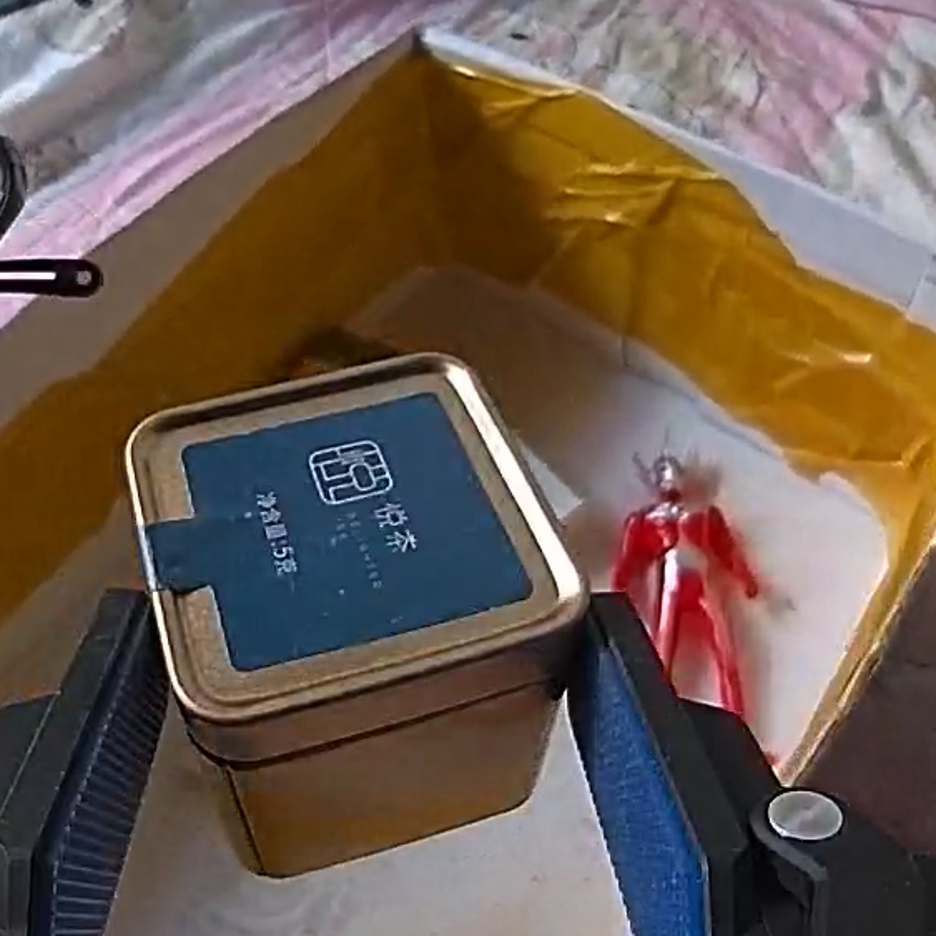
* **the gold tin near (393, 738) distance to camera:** 10.9 cm
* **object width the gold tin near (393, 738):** 4.6 cm
